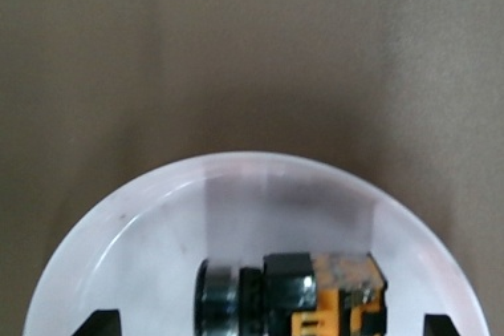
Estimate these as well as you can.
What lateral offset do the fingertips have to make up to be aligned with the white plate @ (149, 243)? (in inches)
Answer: Left by 2.1 inches.
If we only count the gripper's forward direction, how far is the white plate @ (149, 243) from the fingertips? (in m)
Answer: 0.046 meters.
